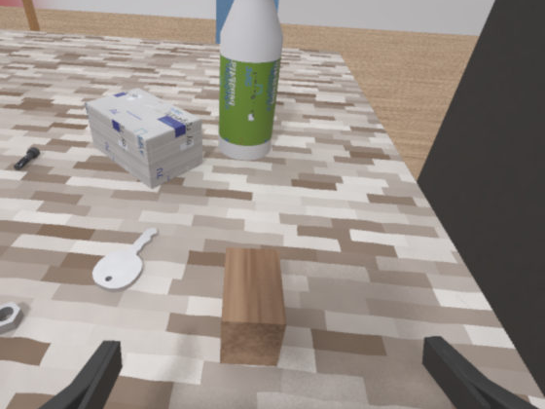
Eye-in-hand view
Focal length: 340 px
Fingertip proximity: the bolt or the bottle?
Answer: Of the two candidates, the bolt and the bottle, the one nearest the TCP is the bottle.
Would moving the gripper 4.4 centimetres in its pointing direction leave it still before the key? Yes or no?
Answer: Yes.
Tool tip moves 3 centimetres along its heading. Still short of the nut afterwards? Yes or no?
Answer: Yes.
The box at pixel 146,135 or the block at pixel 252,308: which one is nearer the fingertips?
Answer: Of the box at pixel 146,135 and the block at pixel 252,308, the manipulator's fingertips sit nearer to the block.
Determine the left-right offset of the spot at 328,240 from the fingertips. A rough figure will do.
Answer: The arm's lateral step to align the jaws with the spot at 328,240 is 5 centimetres to the right.
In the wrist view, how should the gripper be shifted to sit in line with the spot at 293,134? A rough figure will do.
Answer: The end effector points straight at the spot at 293,134 after shifting 5 centimetres to the right and 6 centimetres up.
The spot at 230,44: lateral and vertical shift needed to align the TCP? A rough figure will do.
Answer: Getting the TCP in line with the spot at 230,44 takes 2 centimetres to the left and 13 centimetres up.
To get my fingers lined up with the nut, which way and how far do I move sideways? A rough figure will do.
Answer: The left/right displacement of the nut relative to the tool tip is 13 centimetres to the left.
